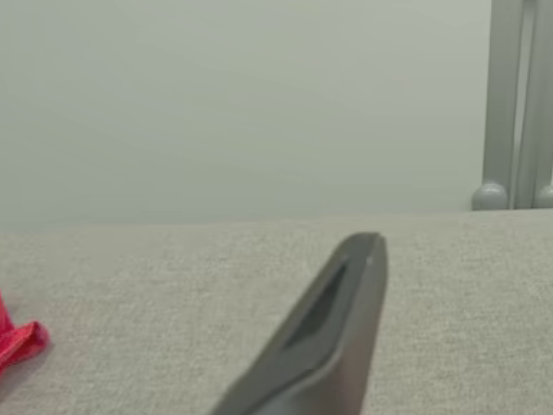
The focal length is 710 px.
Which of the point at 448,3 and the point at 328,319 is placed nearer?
the point at 328,319

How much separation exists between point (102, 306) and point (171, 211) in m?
0.41

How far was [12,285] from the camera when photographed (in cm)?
40.5

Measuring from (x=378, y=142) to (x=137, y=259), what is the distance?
0.37 metres

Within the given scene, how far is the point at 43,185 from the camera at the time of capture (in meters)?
0.78

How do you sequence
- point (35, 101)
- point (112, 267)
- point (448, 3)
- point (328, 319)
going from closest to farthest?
point (328, 319) → point (112, 267) → point (448, 3) → point (35, 101)

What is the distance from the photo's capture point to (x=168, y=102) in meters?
0.73

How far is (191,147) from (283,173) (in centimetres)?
9.0

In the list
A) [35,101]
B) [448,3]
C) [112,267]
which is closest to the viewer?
[112,267]

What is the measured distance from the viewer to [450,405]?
276mm

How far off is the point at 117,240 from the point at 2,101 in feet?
1.17

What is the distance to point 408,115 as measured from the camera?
2.323ft

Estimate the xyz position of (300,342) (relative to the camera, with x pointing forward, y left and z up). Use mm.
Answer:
(88, -3, -16)

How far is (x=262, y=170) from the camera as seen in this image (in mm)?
751

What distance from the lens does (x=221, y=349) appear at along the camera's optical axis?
0.33 metres

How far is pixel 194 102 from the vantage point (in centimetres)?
72.4

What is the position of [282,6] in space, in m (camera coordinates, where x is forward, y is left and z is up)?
(0.671, -0.008, 0.184)

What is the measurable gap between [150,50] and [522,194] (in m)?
0.39

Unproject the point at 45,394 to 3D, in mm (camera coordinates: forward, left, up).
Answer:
(319, 89, -75)

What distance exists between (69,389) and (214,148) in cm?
44.6

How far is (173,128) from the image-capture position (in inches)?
29.08
